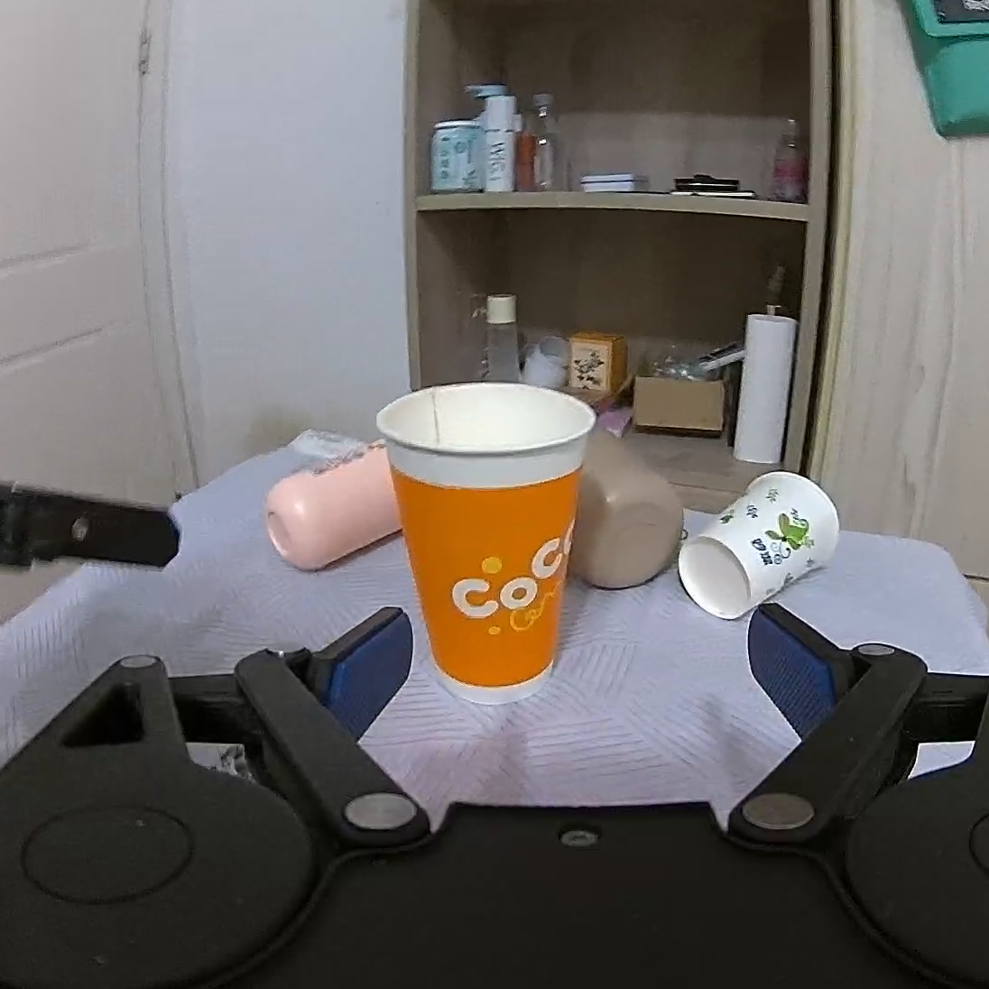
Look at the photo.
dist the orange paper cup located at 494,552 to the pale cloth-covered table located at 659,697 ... 0.115 metres
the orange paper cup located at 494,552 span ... 0.142 metres
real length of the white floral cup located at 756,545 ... 0.100 metres
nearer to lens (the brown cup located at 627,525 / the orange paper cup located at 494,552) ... the orange paper cup
